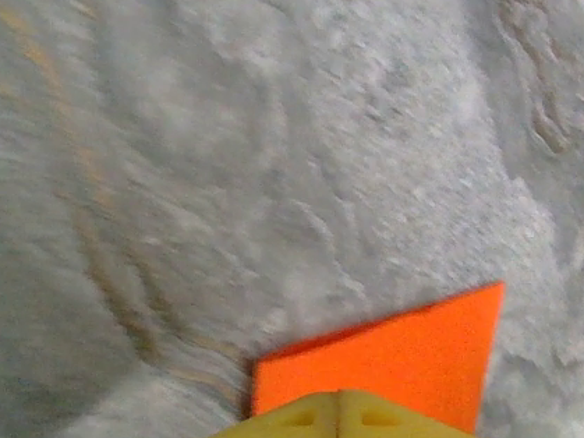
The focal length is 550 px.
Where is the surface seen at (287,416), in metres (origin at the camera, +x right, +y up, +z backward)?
(-0.001, -0.029, -0.081)

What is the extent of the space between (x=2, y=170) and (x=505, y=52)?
12.1 cm

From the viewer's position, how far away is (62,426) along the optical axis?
0.091 m

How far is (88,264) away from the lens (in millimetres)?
87

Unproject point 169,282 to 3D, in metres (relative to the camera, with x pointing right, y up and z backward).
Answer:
(-0.021, -0.011, -0.096)

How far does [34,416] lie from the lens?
0.287 ft

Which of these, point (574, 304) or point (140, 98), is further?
point (574, 304)

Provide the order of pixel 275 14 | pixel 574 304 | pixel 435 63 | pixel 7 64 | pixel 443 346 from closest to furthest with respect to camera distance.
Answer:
pixel 7 64, pixel 275 14, pixel 435 63, pixel 443 346, pixel 574 304

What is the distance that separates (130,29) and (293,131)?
0.116 ft

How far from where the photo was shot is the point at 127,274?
91 millimetres

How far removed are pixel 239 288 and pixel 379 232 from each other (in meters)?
0.039

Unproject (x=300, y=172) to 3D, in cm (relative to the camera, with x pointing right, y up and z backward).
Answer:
(0.2, 0.9, -10.8)

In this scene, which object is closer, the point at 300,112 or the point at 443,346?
the point at 300,112

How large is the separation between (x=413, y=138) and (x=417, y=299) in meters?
0.044

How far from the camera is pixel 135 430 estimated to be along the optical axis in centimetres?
10.0

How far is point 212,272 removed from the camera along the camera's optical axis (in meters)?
0.101

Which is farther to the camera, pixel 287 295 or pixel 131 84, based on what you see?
pixel 287 295

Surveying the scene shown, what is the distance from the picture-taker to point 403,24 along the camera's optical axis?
4.53 inches

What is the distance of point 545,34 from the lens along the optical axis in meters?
0.151

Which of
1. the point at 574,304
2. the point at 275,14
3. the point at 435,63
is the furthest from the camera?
the point at 574,304

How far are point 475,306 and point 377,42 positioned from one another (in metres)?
0.089

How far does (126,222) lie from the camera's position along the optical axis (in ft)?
0.291
